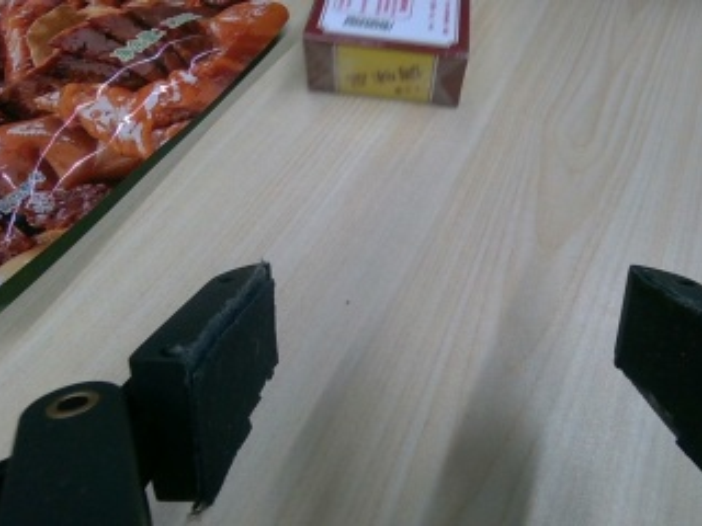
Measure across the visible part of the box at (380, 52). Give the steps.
Physical size ≈ 5.8 cm
Edges: (306, 52), (468, 52)
Size in the image = 468 − 306 = 162 px
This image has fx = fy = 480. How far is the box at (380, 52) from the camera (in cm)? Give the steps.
Distance = focal length × physical size / size in the image = 480 × 5.8 / 162 = 17.2 cm
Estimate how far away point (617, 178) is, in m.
0.173
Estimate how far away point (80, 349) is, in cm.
12.5
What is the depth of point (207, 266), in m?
0.141
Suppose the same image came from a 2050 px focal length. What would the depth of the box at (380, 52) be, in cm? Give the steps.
Distance = focal length × physical size / size in the image = 2050 × 5.8 / 162 = 73.4 cm
